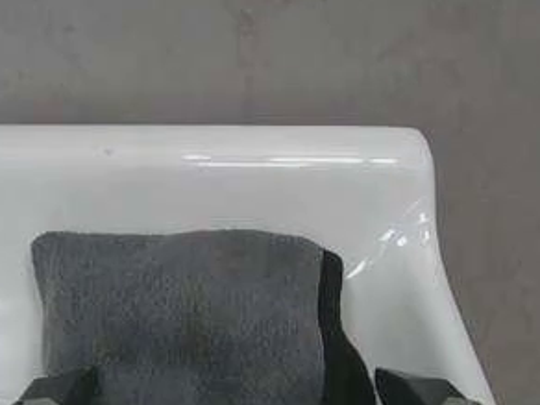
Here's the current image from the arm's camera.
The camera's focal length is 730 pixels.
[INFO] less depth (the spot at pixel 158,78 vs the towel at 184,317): the towel at 184,317
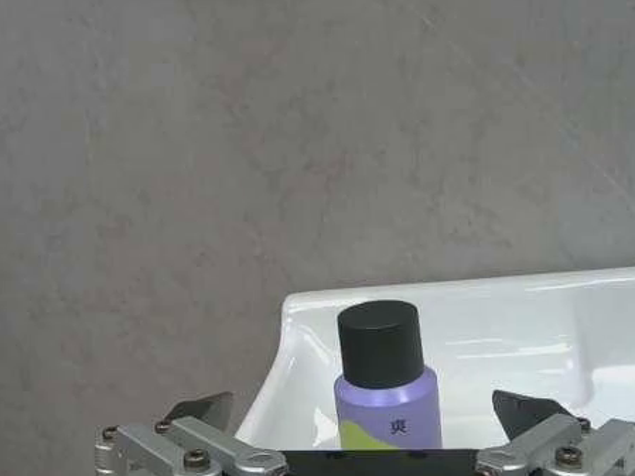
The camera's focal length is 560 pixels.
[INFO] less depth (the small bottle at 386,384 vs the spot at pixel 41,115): the small bottle at 386,384
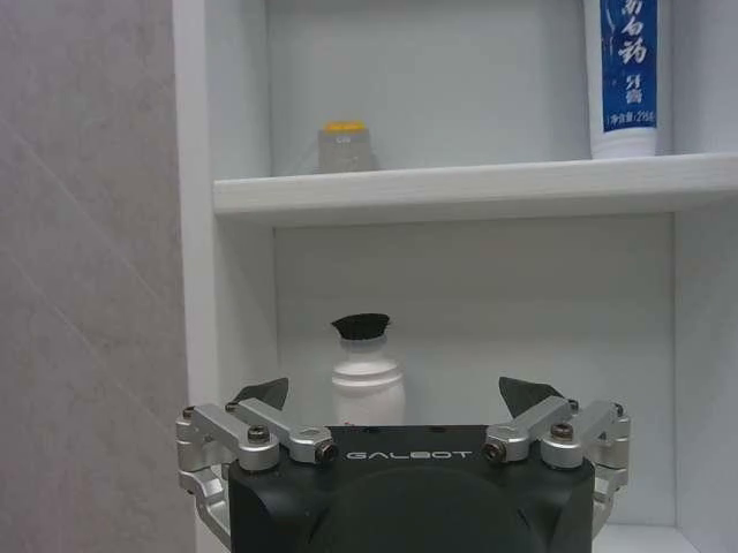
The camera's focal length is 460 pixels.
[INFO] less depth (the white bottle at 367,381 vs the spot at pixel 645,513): the white bottle at 367,381
